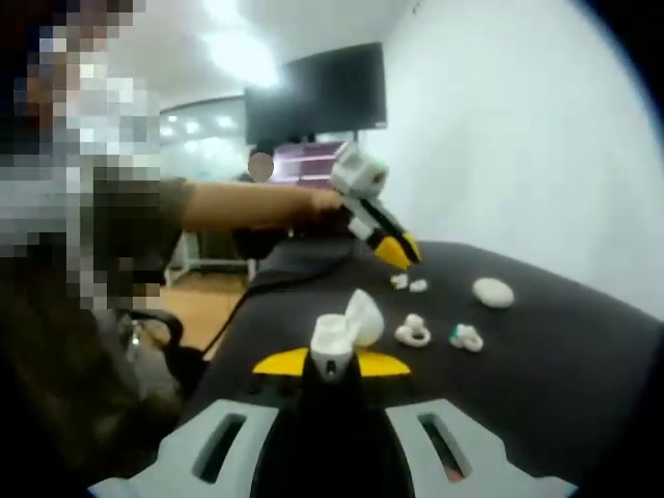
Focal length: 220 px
Q1. Report the depth value at point 416,256.
A1. 30.6 centimeters.

Q2. Pick the nearer of point 249,92 and point 204,271.
A2. Point 249,92.

Q3. Point 322,176: more than 130 centimeters from the lens or not? (Y/N)
A3. N.

Q4. Which is nearer in depth, point 355,230 or point 176,311?
A4. Point 355,230.

